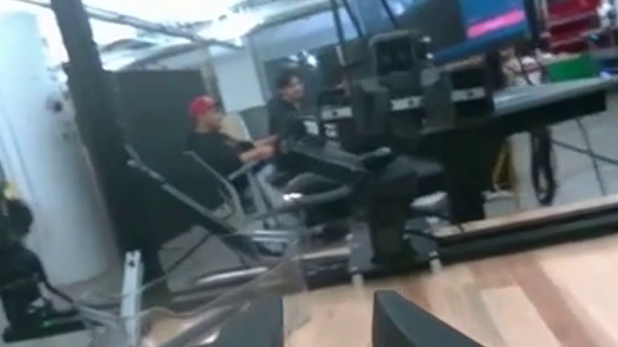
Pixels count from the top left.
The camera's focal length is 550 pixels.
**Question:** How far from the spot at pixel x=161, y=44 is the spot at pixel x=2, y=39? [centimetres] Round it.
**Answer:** approx 143 centimetres

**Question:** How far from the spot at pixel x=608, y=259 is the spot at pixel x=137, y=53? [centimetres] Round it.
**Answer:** approx 520 centimetres

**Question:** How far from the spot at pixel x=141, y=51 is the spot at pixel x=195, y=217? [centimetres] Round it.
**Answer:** approx 487 centimetres

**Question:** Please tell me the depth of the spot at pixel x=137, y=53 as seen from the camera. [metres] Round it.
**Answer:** It's 5.29 metres away.

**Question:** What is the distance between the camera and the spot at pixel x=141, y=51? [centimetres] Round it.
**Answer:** It's 528 centimetres away.

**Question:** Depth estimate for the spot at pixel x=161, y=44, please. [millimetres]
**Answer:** Estimated at 5329 millimetres.

